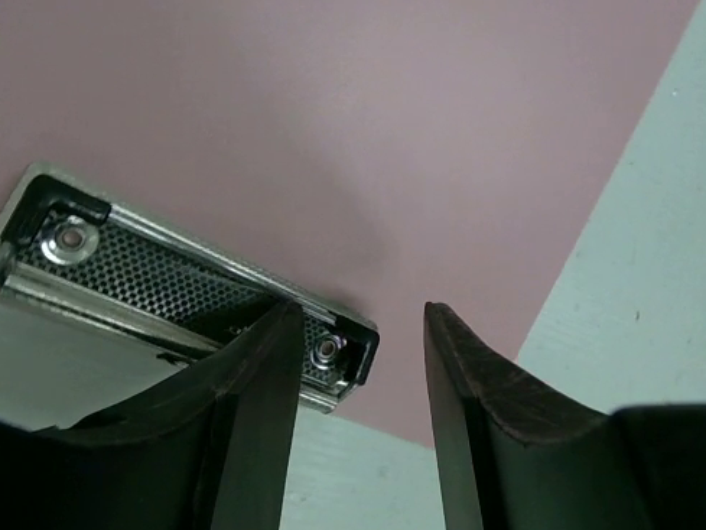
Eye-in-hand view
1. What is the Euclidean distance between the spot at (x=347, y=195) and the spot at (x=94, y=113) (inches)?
I get 2.5 inches.
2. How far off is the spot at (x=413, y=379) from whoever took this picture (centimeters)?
Roughly 18.2 centimeters.
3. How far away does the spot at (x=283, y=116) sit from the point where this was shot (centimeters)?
14.2 centimeters from the camera.
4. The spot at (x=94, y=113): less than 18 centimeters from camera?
yes
